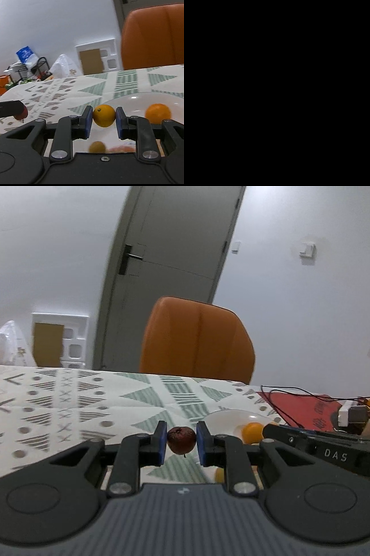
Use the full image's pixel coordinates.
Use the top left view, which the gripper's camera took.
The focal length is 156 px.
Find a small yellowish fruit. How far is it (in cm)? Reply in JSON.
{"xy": [97, 147], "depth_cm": 20.6}
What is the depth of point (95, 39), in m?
1.691
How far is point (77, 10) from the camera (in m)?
1.580
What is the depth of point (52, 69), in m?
1.708
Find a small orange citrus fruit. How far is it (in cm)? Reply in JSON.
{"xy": [104, 115], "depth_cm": 12.2}
